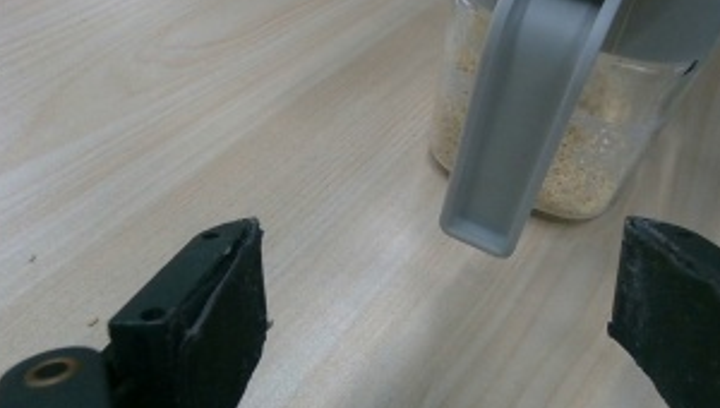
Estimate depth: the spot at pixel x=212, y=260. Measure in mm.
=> Maybe 78 millimeters.
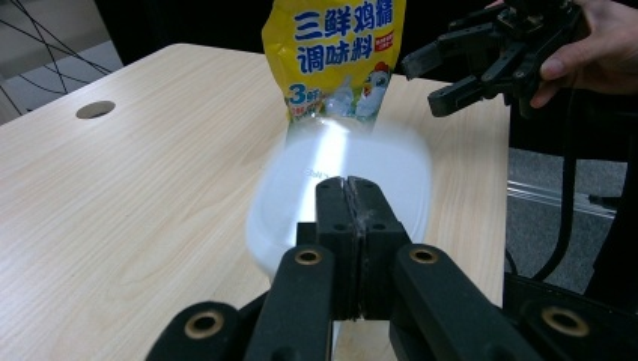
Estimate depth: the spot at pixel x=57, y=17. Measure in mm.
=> Maybe 1386 millimeters.
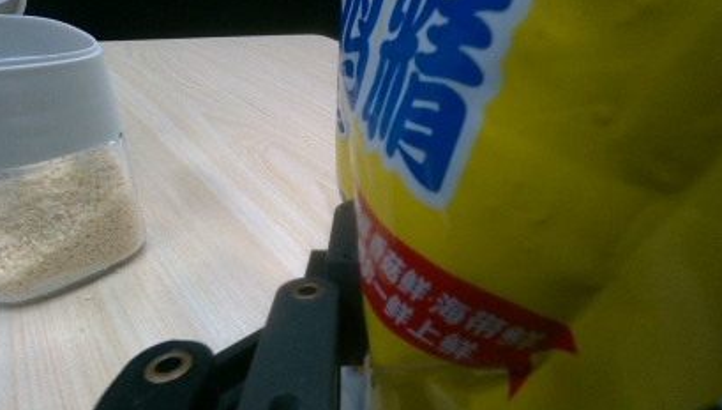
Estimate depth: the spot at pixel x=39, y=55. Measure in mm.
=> Maybe 176 millimeters.
